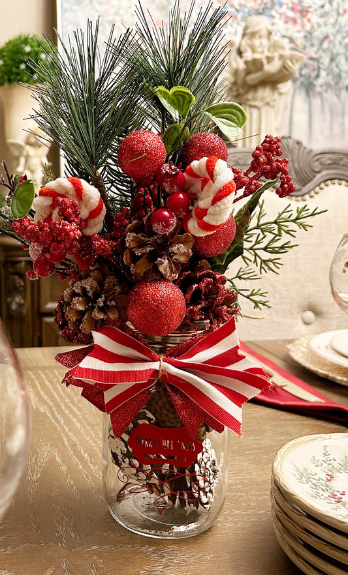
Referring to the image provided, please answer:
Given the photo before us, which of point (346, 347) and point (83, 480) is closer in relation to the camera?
point (83, 480)

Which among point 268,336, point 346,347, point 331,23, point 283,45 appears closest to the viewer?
point 346,347

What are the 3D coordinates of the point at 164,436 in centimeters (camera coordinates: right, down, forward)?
(-1, 10, 41)

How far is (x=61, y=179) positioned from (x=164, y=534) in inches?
10.0

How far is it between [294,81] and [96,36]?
189 cm

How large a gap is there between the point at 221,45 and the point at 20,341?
1.18 metres

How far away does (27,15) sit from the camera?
84.9 inches

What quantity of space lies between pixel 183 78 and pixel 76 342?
21 cm

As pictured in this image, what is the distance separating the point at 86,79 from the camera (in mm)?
406

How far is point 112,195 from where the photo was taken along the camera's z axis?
0.45 meters

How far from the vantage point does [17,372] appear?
9.4 inches

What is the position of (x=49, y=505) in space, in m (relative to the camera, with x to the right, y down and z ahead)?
(-0.09, 0.17, 0.45)

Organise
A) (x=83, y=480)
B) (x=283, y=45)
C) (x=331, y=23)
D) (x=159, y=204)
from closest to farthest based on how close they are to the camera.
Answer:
(x=159, y=204), (x=83, y=480), (x=283, y=45), (x=331, y=23)

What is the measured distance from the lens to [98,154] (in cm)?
40

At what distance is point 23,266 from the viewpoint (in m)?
1.96

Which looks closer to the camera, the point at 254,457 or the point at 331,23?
the point at 254,457

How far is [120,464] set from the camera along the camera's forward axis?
0.43 metres

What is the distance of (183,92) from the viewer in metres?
0.39

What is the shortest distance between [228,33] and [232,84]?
0.49 meters

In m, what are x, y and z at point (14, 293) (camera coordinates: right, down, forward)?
(-0.54, 0.02, 1.98)

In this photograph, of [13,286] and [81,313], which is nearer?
[81,313]

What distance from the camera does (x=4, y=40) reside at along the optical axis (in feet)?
7.14

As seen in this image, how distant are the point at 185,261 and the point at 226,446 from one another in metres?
0.15
